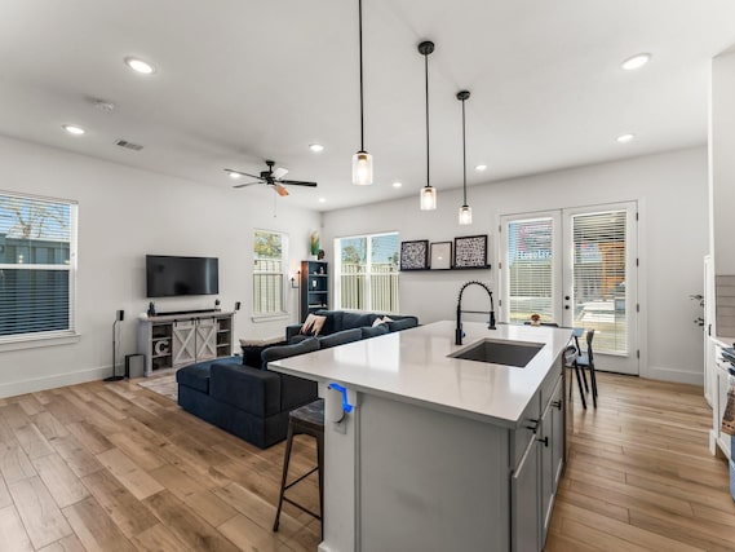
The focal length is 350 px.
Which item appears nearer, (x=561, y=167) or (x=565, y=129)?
(x=565, y=129)

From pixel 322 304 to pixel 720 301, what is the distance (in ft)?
20.9

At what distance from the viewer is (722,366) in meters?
2.35

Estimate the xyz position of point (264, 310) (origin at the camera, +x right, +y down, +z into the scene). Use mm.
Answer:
(-2013, 681, 6885)

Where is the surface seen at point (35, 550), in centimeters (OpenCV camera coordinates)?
(-170, 140, 182)

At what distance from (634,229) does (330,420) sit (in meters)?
4.92

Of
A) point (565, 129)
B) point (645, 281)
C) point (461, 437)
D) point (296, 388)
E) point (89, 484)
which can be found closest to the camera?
point (461, 437)

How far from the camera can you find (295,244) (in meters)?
7.45

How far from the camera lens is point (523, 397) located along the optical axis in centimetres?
127

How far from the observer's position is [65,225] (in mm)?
4542

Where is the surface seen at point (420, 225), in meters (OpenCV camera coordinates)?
(0.99, -0.94, 6.59)

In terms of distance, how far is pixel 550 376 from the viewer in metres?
1.88

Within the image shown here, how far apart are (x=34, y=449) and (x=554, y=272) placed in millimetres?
6051

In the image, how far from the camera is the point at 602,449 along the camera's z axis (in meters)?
2.80

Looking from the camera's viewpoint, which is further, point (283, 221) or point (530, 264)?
point (283, 221)

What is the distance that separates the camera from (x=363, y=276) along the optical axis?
751cm

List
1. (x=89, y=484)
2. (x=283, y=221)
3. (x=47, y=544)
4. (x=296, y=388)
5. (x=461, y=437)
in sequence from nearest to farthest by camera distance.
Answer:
1. (x=461, y=437)
2. (x=47, y=544)
3. (x=89, y=484)
4. (x=296, y=388)
5. (x=283, y=221)

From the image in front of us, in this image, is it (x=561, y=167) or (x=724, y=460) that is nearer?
(x=724, y=460)

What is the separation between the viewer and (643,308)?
4586 mm

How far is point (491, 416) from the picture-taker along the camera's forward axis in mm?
1105

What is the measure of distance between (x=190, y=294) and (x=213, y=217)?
1.36m

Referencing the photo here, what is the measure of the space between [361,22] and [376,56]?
51 centimetres

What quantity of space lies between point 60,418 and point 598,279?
6.50 meters
